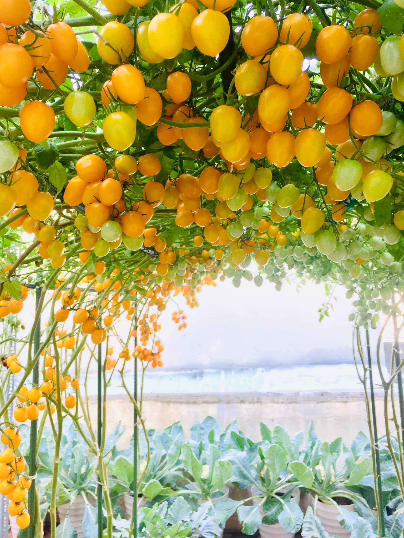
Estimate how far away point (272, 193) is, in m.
0.61
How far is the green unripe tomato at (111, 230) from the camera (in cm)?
40.2
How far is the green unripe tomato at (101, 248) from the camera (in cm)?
46.9
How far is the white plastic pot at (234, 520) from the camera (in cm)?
277.1
